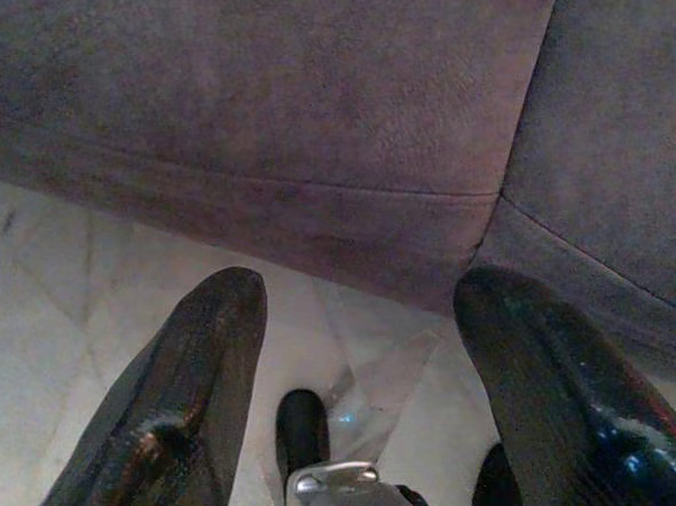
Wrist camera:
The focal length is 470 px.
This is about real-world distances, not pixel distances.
Prompt: need distance the point at x=350, y=397 to the point at x=194, y=107
Response: around 496 mm

Prompt: Give me the range from the camera to the point at x=96, y=196.
Response: around 307 mm

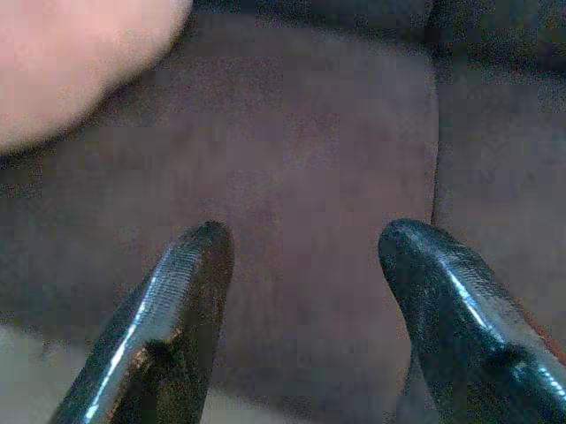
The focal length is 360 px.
Prompt: need distance the point at x=533, y=238 to the point at x=320, y=341
Response: around 221 mm

Prompt: Give me the range from the camera to the point at x=172, y=62.
Response: around 426 mm

